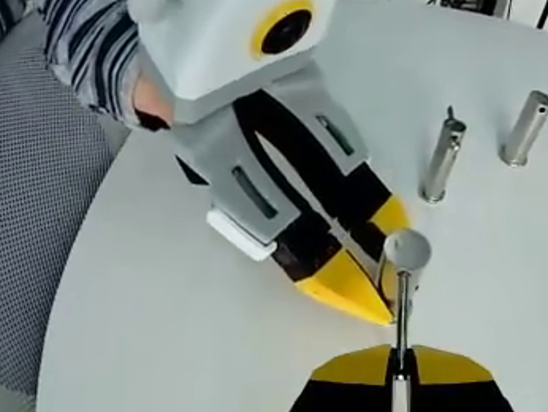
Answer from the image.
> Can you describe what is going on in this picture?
A hand-held gripper with yellow-tipped jaws is reaching over a pale table towards a metal cylinder, and another yellow and black gripper at the bottom edge is holding a thin metal rod by it. Two more metal cylinders stand on the table to the right. Part of a striped sleeve and a grey textured chair can be seen on the left.
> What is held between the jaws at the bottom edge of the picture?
A thin metal rod
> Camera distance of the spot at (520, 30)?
approx. 38.7 cm
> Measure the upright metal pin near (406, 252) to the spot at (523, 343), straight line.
approx. 10.7 cm
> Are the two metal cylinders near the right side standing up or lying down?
Standing up
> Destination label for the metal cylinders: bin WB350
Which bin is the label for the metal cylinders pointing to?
WB350
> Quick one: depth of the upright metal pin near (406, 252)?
approx. 12.2 cm
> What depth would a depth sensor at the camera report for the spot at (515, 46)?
approx. 35.0 cm
